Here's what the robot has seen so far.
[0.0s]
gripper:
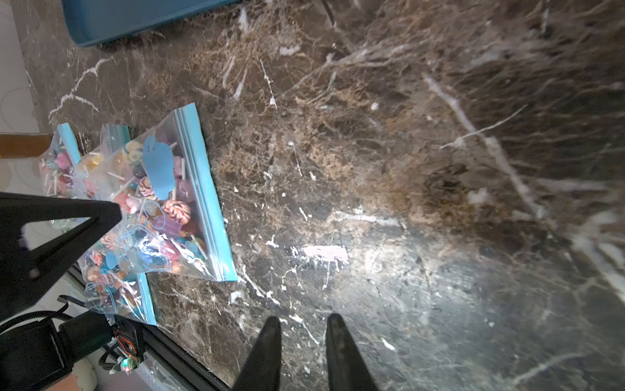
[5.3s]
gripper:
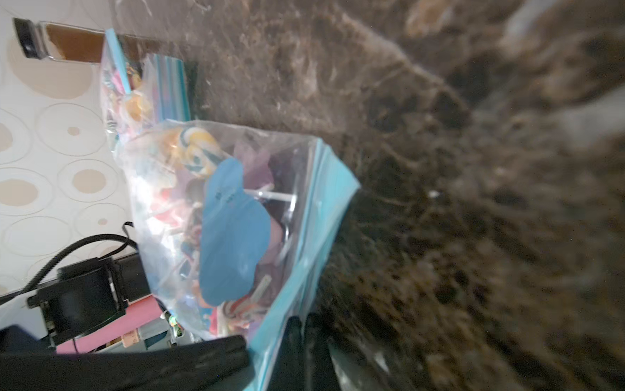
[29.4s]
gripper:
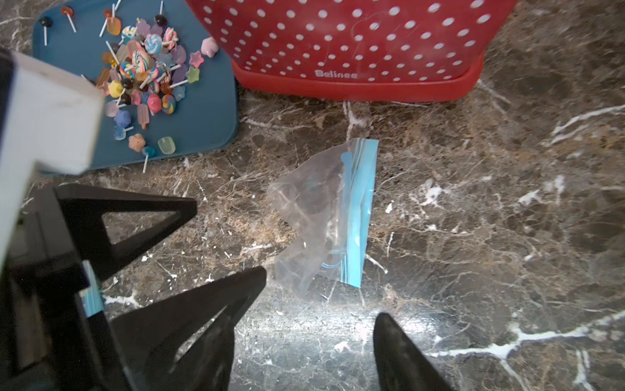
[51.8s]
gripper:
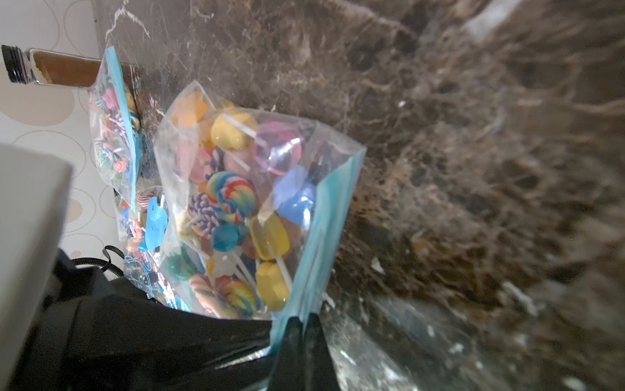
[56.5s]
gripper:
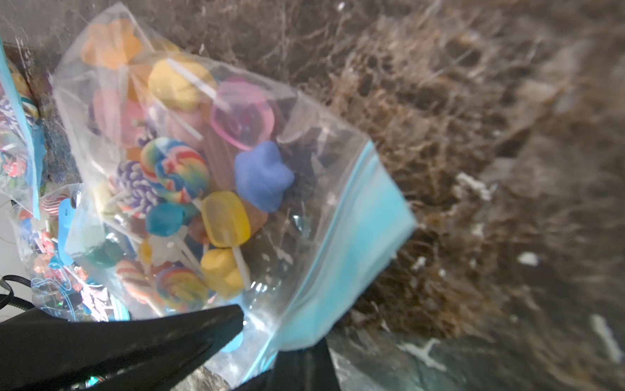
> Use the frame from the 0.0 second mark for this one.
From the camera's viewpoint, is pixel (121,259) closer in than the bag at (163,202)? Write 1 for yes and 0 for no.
0
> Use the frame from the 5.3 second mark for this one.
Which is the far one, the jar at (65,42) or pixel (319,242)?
jar at (65,42)
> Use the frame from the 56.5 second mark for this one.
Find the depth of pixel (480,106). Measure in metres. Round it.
0.06
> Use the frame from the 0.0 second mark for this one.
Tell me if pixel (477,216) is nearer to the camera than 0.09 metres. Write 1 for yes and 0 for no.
0
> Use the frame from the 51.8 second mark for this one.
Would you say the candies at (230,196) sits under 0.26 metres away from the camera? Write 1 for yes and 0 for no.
1
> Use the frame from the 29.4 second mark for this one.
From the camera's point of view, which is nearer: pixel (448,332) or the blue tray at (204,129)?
pixel (448,332)
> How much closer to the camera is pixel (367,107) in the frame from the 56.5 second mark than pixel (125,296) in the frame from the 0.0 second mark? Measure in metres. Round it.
0.27
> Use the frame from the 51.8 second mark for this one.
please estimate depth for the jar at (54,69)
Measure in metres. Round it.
0.31
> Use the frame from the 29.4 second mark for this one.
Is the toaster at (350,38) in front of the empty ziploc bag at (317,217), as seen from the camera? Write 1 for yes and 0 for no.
1
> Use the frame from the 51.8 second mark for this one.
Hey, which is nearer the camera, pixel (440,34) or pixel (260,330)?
pixel (440,34)
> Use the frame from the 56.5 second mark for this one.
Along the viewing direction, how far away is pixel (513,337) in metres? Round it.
0.06
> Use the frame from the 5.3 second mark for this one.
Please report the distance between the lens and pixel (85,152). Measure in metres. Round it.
0.49
